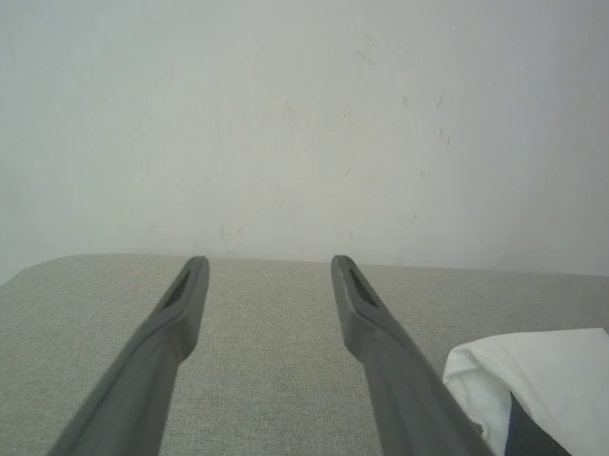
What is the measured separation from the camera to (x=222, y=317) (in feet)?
1.099

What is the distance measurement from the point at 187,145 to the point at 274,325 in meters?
0.385

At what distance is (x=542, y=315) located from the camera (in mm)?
382

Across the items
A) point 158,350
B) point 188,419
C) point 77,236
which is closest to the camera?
point 158,350

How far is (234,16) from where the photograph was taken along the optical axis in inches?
18.54

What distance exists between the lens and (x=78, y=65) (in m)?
0.479

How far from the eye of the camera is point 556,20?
0.511 meters

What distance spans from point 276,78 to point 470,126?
0.360 meters

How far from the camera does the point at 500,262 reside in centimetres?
71.3

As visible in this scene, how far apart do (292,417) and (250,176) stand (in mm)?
438

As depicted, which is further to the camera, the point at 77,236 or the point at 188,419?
the point at 77,236

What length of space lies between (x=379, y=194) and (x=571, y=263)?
495mm

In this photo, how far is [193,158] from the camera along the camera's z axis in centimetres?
56.5

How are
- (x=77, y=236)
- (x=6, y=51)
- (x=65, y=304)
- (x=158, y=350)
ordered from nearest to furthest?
(x=158, y=350) → (x=65, y=304) → (x=6, y=51) → (x=77, y=236)

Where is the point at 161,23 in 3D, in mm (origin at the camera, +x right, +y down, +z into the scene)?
(-227, -326, 465)

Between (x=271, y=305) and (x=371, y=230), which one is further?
(x=371, y=230)

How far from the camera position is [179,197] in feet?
1.954

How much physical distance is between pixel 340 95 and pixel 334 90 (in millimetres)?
14

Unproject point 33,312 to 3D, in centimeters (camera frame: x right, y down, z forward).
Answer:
(-30.5, 9.6, 32.4)

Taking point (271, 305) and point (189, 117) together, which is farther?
point (189, 117)

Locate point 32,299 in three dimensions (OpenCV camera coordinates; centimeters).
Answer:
(-32.9, 8.8, 34.9)

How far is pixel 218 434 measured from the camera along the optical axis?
0.714ft

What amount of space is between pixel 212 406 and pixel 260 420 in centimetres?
3.9
